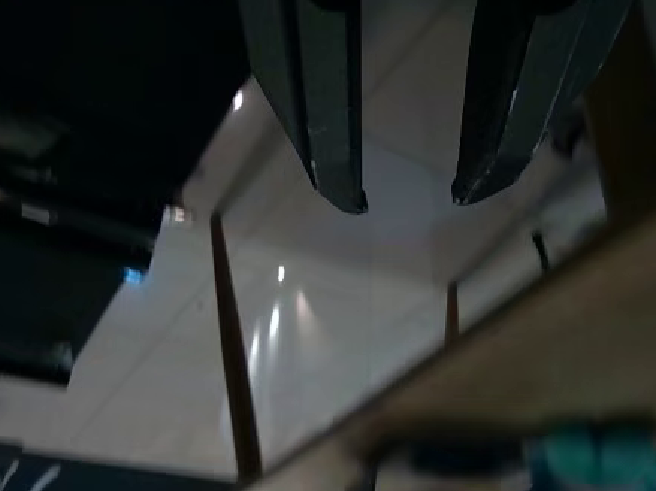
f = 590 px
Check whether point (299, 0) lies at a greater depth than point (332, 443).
nope
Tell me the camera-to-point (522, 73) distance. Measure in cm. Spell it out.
seven centimetres
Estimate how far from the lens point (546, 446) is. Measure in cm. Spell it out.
thirty-seven centimetres
